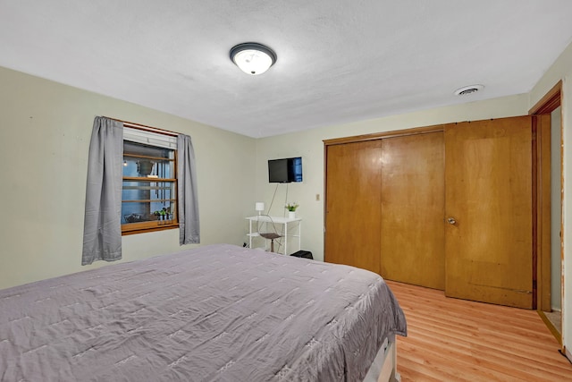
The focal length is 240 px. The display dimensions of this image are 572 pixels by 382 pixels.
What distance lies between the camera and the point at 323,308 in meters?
1.29

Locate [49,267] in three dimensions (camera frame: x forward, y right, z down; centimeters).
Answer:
(247, -241, 79)

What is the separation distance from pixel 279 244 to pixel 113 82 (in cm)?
346

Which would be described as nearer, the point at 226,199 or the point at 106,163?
the point at 106,163

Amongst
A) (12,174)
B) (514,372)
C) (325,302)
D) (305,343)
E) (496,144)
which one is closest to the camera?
(305,343)

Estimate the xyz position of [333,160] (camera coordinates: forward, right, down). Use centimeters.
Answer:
(409, 81, -51)

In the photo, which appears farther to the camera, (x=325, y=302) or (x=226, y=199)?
(x=226, y=199)

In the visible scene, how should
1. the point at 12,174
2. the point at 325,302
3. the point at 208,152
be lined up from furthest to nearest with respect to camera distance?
the point at 208,152 → the point at 12,174 → the point at 325,302

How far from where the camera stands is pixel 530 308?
8.68 feet

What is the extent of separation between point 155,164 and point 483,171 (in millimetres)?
4274

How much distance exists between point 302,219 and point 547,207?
3074mm

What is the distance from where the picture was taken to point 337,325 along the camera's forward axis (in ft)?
3.79

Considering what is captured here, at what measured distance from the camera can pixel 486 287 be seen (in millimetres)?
2828

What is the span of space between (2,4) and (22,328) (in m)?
1.84

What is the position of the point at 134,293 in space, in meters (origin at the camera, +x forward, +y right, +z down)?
(1.46, -0.92, 0.62)

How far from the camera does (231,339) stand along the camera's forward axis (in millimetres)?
1009

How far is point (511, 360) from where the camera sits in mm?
1862

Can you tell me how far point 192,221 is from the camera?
3.69m

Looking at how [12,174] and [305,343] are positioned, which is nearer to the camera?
[305,343]

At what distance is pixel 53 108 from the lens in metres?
2.48

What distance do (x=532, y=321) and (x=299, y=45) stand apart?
11.2 ft

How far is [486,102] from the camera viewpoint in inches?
115

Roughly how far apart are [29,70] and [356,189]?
158 inches
